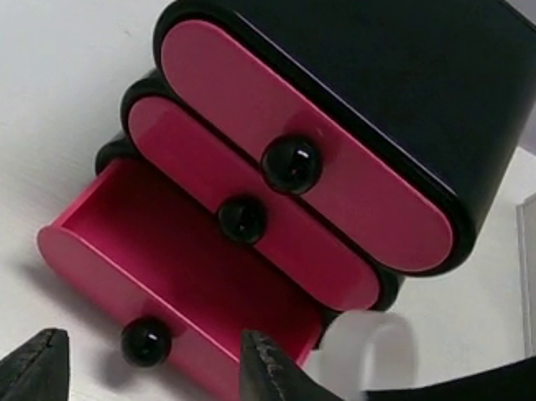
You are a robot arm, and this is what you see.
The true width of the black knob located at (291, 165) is 29 millimetres.
